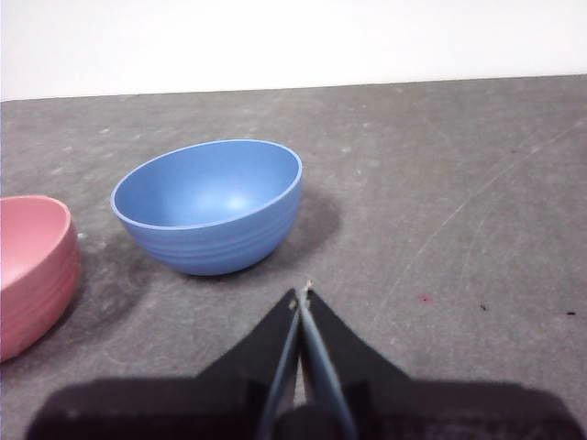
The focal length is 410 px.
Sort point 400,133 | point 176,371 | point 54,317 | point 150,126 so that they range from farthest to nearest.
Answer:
point 150,126, point 400,133, point 54,317, point 176,371

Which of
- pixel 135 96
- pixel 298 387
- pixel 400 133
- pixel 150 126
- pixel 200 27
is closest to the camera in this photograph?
pixel 298 387

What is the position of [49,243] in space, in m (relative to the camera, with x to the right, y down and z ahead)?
(-0.199, 0.020, 0.330)

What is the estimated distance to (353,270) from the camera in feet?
1.063

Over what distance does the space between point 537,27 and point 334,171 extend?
45.4cm

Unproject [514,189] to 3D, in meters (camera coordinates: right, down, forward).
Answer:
(0.202, -0.028, 0.395)

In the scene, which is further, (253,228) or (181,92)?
(181,92)

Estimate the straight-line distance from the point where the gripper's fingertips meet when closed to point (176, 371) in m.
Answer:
0.167

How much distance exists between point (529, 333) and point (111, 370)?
26.6 cm

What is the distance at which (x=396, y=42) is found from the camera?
702 millimetres

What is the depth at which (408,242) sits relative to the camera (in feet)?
1.132

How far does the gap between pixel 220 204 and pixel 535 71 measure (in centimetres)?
59.4

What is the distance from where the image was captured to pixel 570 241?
32.3 centimetres

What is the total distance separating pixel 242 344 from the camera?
9.3cm

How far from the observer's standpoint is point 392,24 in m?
0.689

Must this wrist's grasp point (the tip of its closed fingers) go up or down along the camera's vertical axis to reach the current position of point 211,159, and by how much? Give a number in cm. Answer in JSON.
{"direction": "up", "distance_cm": 8.2}

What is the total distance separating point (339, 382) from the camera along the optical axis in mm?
78

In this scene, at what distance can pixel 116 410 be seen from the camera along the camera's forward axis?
5.2cm

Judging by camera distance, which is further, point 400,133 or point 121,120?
point 121,120

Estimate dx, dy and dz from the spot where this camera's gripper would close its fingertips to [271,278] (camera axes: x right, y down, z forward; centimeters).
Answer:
(-2.3, 2.1, 19.4)

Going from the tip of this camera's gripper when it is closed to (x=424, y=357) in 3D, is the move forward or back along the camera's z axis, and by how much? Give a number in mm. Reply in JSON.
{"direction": "forward", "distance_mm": 118}

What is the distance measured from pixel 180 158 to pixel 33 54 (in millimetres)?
699

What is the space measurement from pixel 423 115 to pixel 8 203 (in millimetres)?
494

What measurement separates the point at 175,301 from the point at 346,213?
0.173m

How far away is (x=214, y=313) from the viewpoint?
0.987ft

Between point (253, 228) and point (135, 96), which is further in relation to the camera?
point (135, 96)

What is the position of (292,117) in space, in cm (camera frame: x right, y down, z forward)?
(-1.3, -15.5, 63.2)
